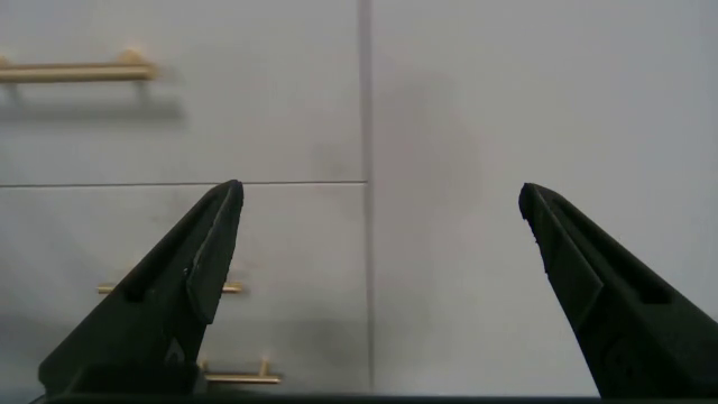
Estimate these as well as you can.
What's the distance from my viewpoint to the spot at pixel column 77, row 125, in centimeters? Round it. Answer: 27 centimeters
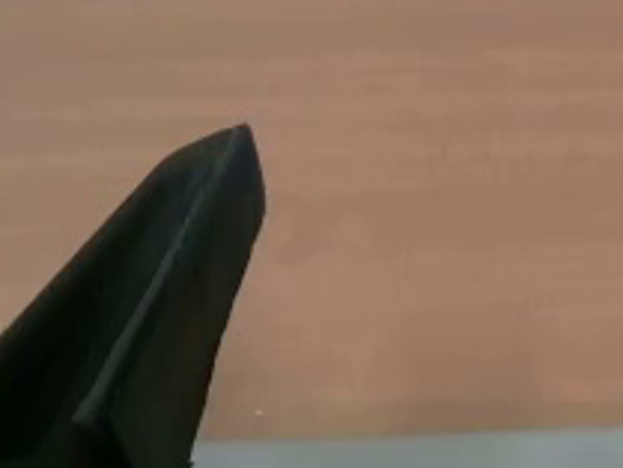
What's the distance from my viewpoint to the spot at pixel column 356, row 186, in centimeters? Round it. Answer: 45 centimeters
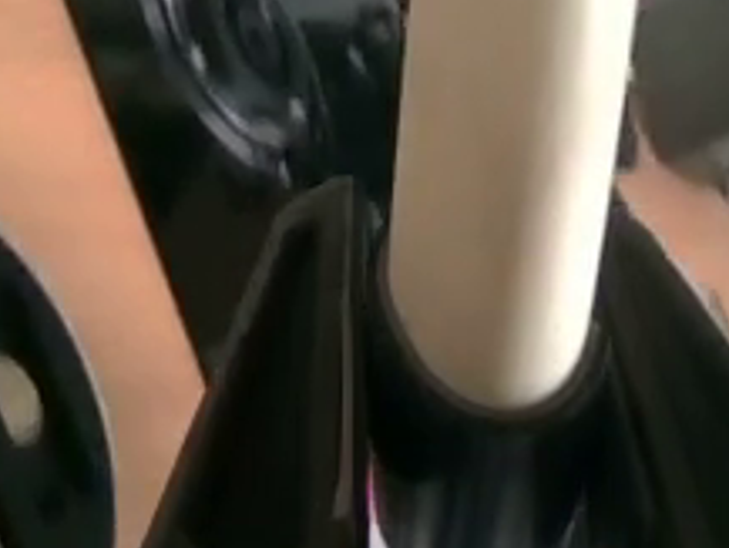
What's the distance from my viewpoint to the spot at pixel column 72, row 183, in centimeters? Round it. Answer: 58 centimeters
